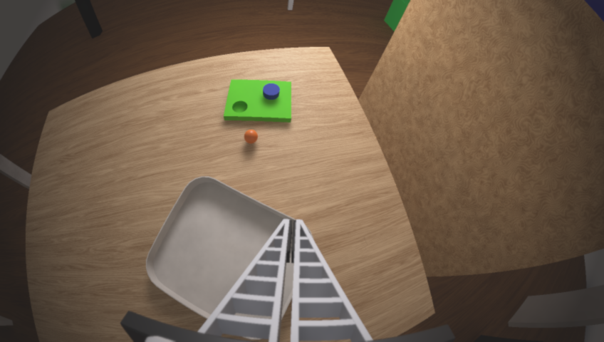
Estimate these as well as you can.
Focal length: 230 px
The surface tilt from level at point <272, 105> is 0°.
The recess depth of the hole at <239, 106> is 0.5 in.
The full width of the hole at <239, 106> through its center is 1.4 in.
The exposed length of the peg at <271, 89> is 0.7 in.
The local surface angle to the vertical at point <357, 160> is 90°.
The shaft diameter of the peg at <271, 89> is 1.6 in.
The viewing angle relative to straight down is 25°.
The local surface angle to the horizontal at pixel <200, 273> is 0°.
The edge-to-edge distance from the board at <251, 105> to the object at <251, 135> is 1.5 in.
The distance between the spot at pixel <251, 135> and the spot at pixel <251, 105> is 3.7 in.
